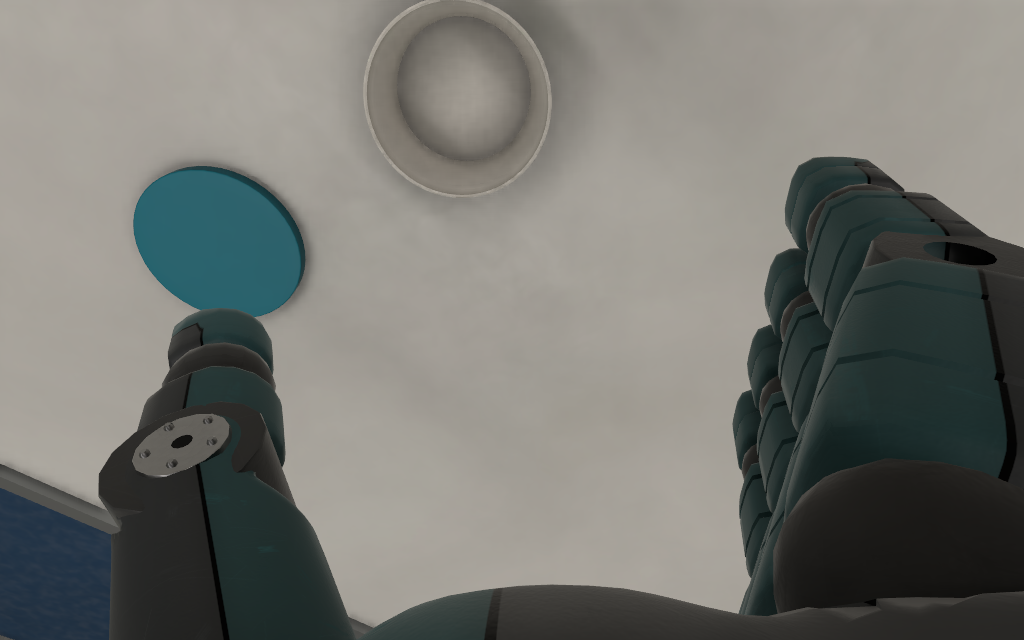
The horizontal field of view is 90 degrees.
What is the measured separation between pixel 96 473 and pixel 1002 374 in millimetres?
622

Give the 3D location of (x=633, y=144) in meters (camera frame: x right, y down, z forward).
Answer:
(0.078, -0.113, 0.332)

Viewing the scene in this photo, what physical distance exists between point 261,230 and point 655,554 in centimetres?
49.3

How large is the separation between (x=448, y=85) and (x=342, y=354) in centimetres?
22.0

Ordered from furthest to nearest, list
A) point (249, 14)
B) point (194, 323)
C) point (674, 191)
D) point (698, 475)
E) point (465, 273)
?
point (698, 475) → point (465, 273) → point (674, 191) → point (249, 14) → point (194, 323)

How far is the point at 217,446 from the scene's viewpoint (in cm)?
10.6

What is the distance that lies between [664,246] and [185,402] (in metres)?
0.317

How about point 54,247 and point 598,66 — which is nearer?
point 598,66

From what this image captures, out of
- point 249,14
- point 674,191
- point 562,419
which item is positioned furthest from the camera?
point 562,419

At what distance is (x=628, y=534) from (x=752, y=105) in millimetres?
416

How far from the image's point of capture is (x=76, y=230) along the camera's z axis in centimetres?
35.5

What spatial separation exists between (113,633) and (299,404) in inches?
14.78

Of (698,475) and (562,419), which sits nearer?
(562,419)

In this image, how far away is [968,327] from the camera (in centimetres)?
6.4

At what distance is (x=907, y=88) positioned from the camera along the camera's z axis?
0.317m

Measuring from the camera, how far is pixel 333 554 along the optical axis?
0.543m

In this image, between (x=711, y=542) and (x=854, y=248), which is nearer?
(x=854, y=248)

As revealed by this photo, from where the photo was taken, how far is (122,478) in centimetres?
10.2

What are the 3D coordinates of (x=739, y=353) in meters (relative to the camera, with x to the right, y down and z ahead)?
(0.184, 0.027, 0.418)

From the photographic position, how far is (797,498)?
6.2cm

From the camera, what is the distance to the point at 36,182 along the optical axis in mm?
338

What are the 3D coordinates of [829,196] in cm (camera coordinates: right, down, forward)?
(7.9, -3.1, 12.8)

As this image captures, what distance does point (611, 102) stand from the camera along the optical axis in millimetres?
318
